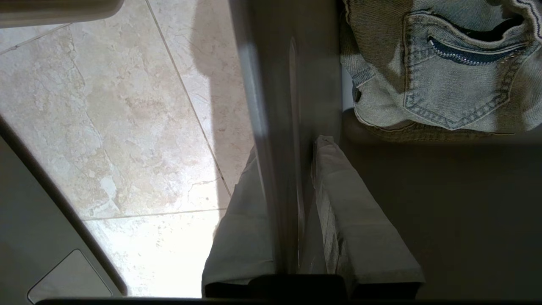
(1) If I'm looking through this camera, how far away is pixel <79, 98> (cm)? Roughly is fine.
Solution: 48 centimeters
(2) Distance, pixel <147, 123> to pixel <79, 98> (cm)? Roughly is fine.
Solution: 13 centimeters
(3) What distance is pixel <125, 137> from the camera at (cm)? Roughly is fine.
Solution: 49 centimeters
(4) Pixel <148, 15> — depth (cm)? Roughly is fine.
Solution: 38 centimeters
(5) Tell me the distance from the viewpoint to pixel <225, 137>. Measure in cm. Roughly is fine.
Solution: 44 centimeters
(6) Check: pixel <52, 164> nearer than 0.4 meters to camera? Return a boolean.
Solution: false
